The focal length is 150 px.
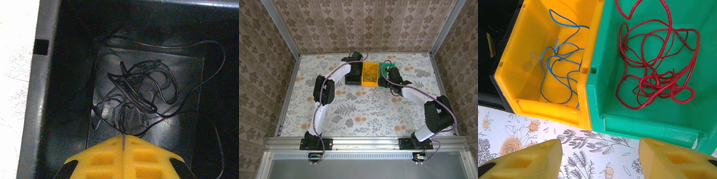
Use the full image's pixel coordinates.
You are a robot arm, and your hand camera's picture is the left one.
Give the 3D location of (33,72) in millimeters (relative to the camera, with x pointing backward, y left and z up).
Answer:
(-65, 39, 8)

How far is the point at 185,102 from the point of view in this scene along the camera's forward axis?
13.0 cm

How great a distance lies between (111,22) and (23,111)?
0.12 metres

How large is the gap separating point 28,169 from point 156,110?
0.324ft

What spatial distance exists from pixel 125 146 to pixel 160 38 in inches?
3.09

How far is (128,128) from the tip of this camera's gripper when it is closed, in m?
0.04

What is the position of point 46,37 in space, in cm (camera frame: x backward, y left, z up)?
(-6.5, 3.3, 2.4)

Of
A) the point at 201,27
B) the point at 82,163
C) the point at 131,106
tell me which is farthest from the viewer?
the point at 131,106

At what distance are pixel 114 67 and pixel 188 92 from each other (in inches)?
2.81

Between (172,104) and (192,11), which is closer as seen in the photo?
(192,11)

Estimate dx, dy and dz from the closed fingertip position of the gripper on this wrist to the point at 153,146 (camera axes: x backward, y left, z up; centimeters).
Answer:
(2.0, -1.5, 0.5)

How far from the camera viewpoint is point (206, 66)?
0.12 metres

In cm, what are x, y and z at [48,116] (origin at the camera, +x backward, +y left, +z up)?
(-7.0, 3.5, -1.3)

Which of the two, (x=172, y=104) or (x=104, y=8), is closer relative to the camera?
(x=104, y=8)

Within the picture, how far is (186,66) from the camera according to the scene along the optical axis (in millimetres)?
131

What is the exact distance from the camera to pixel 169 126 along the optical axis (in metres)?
0.13

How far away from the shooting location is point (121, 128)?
135 millimetres

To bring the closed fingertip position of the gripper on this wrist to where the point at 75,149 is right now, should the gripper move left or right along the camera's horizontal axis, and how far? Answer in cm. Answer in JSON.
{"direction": "left", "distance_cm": 3.7}

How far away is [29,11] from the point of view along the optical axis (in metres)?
0.14

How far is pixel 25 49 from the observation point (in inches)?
5.72

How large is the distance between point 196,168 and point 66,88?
0.406 feet

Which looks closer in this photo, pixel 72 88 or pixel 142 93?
pixel 72 88

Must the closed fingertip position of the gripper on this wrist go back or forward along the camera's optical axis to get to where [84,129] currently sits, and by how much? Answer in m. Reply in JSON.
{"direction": "forward", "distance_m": 0.034}

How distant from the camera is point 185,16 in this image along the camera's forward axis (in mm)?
74

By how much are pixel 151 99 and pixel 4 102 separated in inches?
5.80

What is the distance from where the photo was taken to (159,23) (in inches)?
3.34

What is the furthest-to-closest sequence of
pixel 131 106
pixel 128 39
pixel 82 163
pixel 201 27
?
pixel 131 106, pixel 128 39, pixel 201 27, pixel 82 163
